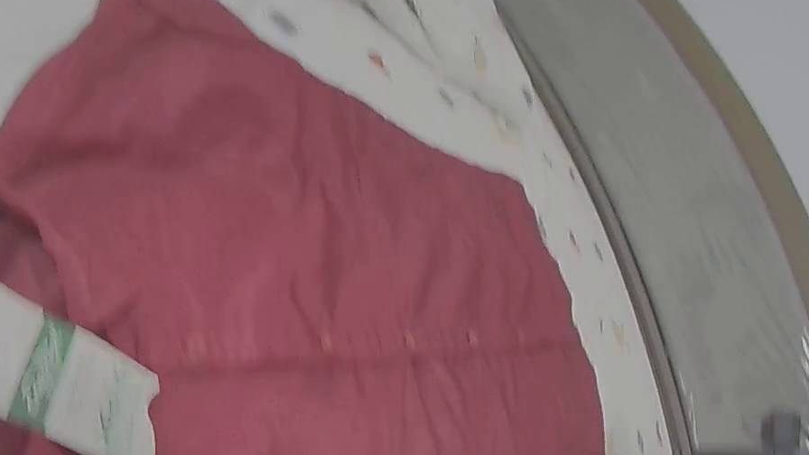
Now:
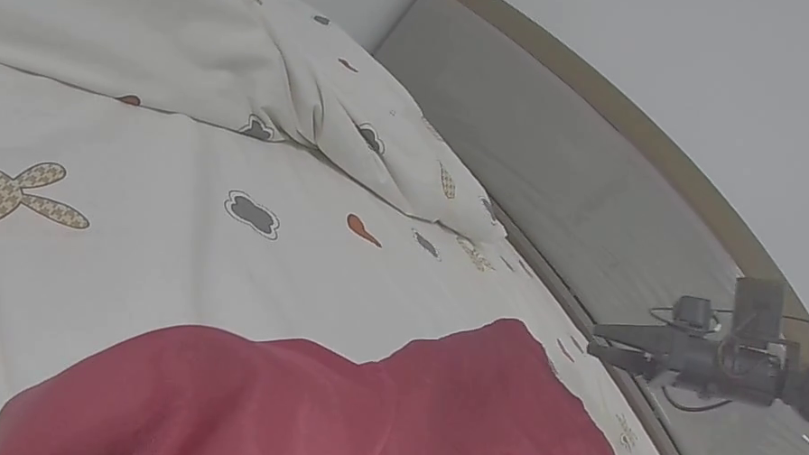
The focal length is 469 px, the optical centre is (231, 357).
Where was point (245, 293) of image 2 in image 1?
hidden
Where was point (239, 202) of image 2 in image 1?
[275, 14]
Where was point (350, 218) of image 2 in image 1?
[372, 53]
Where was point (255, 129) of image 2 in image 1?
out of view
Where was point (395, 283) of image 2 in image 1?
[389, 97]
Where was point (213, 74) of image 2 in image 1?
out of view
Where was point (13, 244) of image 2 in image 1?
out of view
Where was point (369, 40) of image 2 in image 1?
out of view
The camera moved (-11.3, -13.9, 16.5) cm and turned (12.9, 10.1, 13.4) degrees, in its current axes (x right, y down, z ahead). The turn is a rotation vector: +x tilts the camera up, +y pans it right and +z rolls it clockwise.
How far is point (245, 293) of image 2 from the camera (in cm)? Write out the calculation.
Match in image 1: hidden, so can't triangulate
Depth ≈ 25.8 cm
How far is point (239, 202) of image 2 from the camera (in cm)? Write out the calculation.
Match in image 1: (275, 14)
Lens distortion: too large to triangulate
Depth ≈ 32.3 cm
